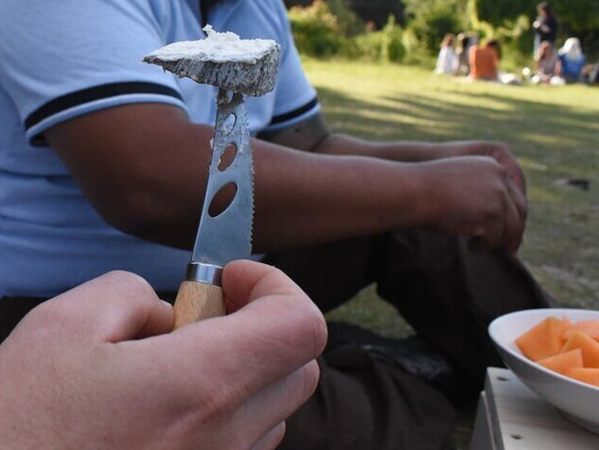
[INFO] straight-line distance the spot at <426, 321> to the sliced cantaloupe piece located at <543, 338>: 25.9cm
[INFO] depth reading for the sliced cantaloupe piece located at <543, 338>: 82.3cm
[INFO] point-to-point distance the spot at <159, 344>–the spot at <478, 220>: 41.9cm
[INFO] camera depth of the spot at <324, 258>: 104.9cm
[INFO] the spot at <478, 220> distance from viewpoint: 91.1cm
